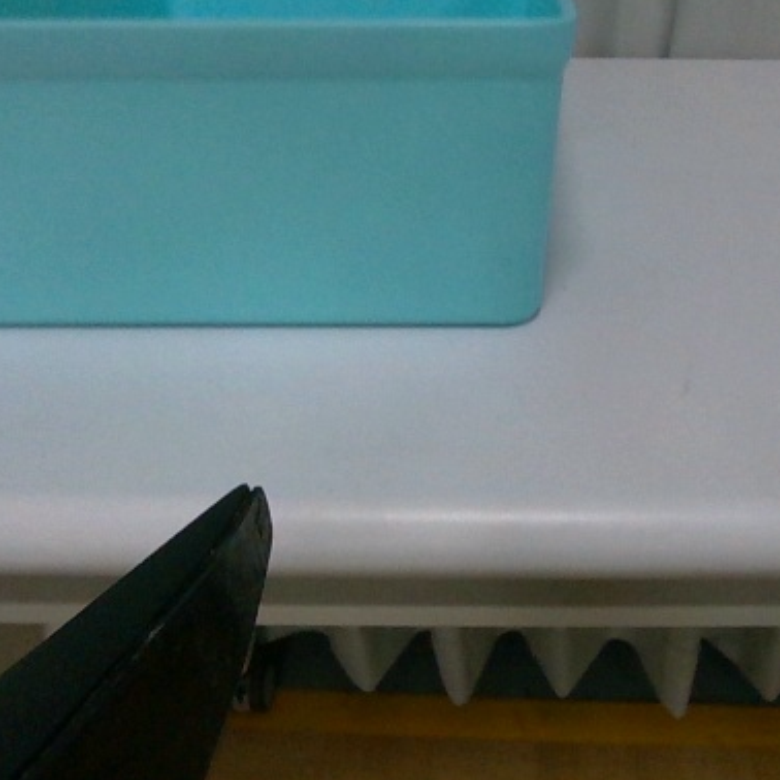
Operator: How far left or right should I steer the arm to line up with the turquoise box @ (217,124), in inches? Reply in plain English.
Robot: 4.1 inches to the left, more or less.
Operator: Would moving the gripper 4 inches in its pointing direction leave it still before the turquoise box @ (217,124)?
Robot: Yes
